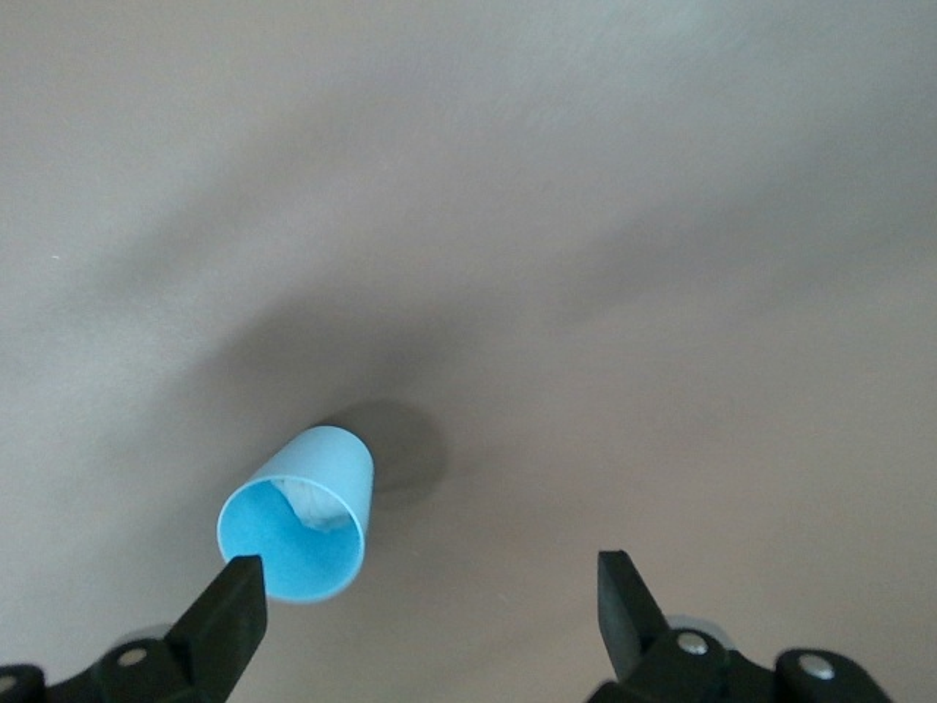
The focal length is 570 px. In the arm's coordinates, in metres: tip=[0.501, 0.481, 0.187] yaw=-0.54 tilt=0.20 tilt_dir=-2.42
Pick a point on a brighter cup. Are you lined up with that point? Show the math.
Brighter cup: pixel (311, 564)
Spot straight below the gripper: (469, 360)
Gap right in the picture ≈ -0.084 m
Gap up in the picture ≈ -0.095 m
Picture right, in the arm's axes = (cos(yaw), sin(yaw)) = (cos(-0.54), sin(-0.54)) = (0.858, -0.514)
Picture up, in the arm's axes = (-sin(yaw), cos(yaw)) = (0.514, 0.858)
Move = gap right × picture right + gap up × picture up = -0.084 × (0.858, -0.514) + (-0.095) × (0.514, 0.858) = (-0.121, -0.038) m
New position = tip + move = (0.501, 0.481) + (-0.121, -0.038) = (0.380, 0.443) m
Distance to move = √((-0.121)² + (-0.038)²) = 0.127 m
Lined up (within 0.02 m)? 0.127 ≥ 0.02, so no
